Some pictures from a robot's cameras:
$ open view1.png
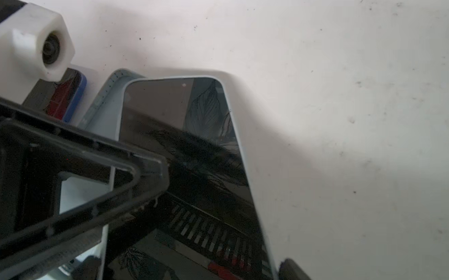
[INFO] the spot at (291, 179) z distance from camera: 162 mm
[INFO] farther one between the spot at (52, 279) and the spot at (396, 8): the spot at (396, 8)
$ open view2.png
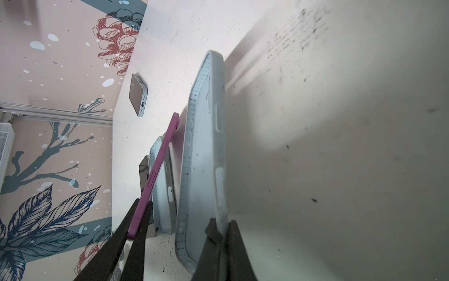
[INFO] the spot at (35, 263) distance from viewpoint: 561 mm
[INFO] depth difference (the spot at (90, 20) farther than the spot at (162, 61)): 139 mm
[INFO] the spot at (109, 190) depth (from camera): 764 mm
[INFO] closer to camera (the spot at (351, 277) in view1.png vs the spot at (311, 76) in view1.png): the spot at (351, 277) in view1.png
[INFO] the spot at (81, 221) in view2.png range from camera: 668 mm
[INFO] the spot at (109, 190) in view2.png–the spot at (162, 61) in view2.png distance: 726 mm
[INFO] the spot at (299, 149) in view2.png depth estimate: 110 mm
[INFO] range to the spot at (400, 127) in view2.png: 76 mm
